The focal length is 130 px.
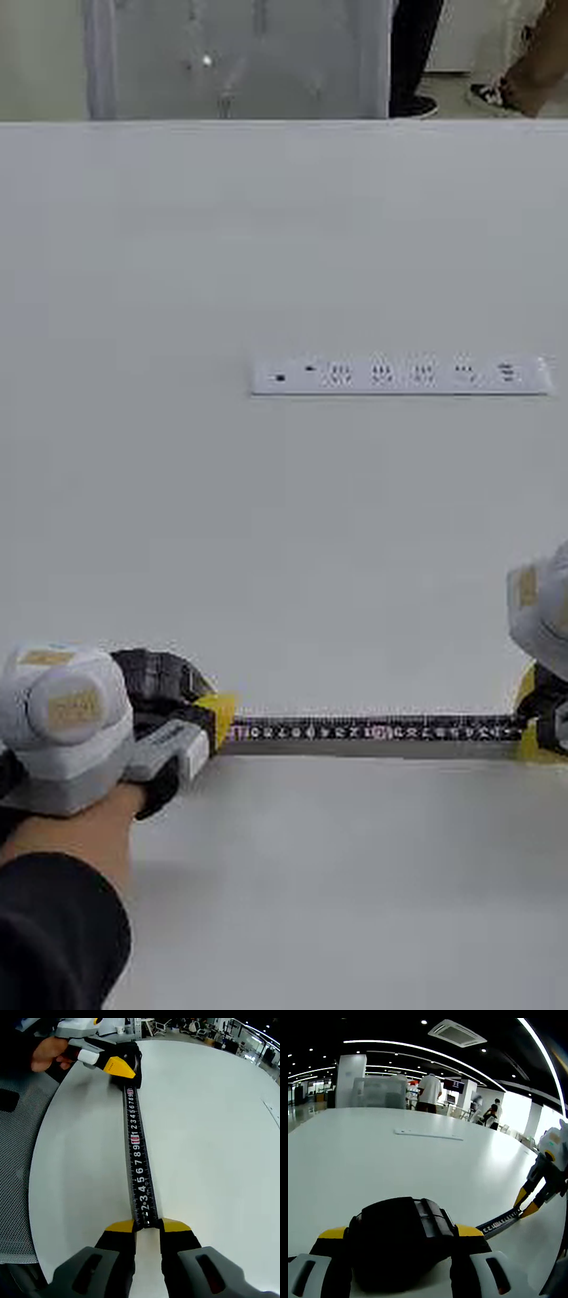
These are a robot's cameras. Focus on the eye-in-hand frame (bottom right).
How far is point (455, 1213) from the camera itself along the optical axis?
0.18 m

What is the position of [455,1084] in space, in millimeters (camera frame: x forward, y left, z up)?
(3399, -932, 2258)

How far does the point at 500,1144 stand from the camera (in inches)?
29.26

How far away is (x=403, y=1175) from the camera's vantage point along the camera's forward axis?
230mm

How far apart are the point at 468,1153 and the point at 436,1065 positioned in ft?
21.11

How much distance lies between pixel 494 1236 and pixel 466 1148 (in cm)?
33.1

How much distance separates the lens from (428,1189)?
21.5cm

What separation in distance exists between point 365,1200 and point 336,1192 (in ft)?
0.16

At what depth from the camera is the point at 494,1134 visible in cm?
99.0

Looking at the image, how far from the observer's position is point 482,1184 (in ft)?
0.89

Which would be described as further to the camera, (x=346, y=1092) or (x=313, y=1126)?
(x=346, y=1092)

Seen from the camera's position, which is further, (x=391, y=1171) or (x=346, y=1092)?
(x=346, y=1092)

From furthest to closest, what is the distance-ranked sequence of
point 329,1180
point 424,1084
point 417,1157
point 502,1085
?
point 502,1085 > point 424,1084 > point 417,1157 > point 329,1180

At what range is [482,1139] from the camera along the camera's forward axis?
67.1 cm

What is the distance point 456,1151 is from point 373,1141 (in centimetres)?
25.1

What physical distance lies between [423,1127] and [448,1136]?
0.391 feet

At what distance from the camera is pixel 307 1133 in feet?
0.93

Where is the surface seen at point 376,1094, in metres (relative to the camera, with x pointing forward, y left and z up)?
(0.931, 0.419, 0.557)

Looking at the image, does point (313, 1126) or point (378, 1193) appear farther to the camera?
point (313, 1126)

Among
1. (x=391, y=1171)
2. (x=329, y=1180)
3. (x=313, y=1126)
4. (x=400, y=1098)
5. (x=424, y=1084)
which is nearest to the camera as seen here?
(x=329, y=1180)

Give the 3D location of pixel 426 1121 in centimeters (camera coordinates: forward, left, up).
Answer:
(67.5, 0.3, 19.5)

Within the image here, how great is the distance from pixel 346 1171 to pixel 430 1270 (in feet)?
0.68

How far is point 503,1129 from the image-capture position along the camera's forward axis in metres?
4.85
